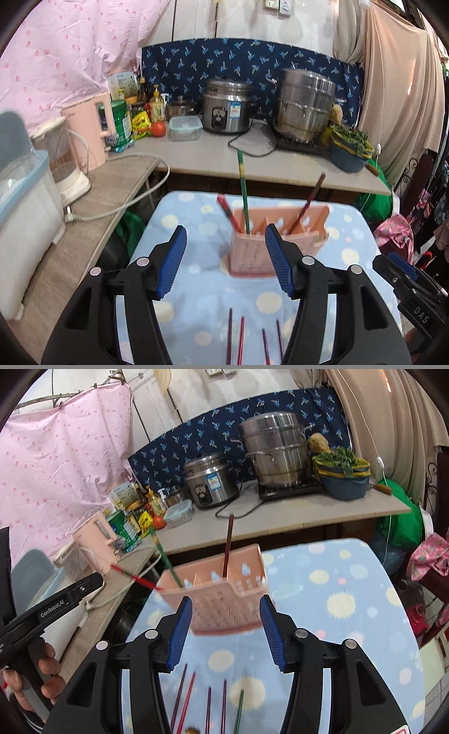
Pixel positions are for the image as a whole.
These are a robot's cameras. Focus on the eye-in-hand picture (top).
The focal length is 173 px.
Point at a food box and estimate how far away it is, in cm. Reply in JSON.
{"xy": [185, 128], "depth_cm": 69.3}
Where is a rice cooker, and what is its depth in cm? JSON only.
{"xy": [227, 110], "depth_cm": 72.1}
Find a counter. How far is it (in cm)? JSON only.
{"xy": [281, 166], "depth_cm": 62.2}
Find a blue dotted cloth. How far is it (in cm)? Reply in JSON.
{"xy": [196, 270], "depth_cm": 32.5}
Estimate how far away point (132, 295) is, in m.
0.052
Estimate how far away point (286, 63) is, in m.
0.785
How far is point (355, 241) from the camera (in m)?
0.377
